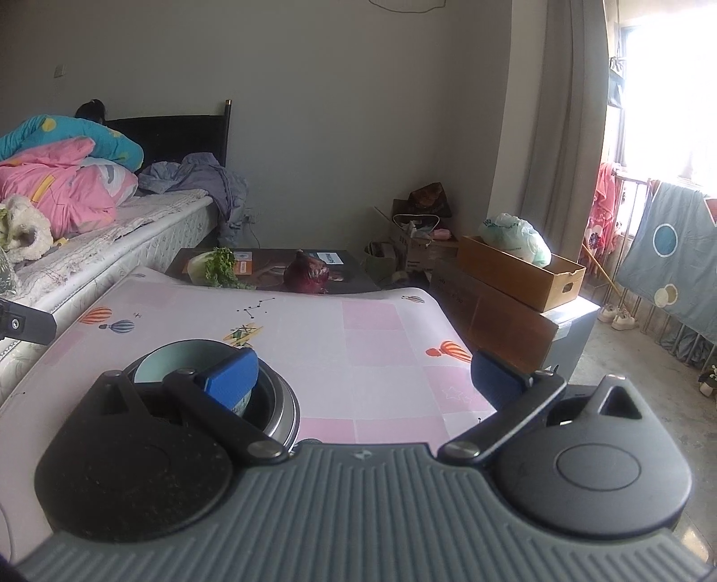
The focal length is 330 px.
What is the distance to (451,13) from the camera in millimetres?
1667

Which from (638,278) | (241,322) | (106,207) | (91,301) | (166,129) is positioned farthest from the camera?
(638,278)

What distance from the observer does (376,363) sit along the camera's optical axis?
17.98 inches

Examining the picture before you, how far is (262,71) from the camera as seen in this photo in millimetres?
1665

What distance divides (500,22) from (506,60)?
26.9 cm

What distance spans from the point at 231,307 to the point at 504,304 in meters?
0.809

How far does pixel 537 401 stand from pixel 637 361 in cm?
209.6

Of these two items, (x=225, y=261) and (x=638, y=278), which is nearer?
(x=225, y=261)

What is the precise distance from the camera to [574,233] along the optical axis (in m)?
1.282

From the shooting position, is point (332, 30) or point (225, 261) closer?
point (225, 261)

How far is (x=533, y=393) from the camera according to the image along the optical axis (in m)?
0.076

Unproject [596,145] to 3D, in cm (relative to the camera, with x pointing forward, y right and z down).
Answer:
(112.9, 102.1, -55.7)

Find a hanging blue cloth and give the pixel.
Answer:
(673, 251)

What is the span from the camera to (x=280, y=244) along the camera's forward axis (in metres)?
2.048

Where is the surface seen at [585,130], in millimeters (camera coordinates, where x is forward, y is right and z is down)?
(1163, 996, -637)

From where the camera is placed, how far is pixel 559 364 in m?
0.943

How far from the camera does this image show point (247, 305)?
0.565m

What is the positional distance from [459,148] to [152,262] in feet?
5.397
